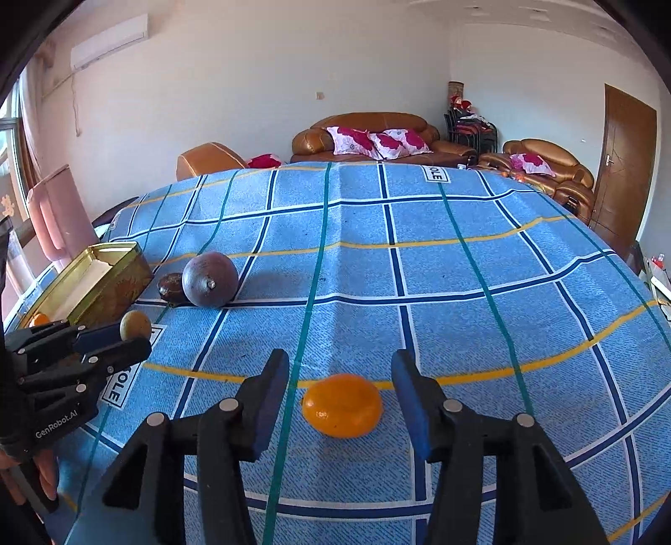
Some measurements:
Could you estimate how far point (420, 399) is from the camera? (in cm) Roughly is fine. ~7 cm
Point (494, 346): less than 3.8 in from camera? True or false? false
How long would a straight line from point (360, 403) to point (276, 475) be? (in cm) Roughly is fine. ~7 cm
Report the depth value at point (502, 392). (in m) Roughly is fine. ~0.13 m
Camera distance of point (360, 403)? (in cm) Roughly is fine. ~10 cm
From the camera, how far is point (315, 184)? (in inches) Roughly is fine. ~13 in
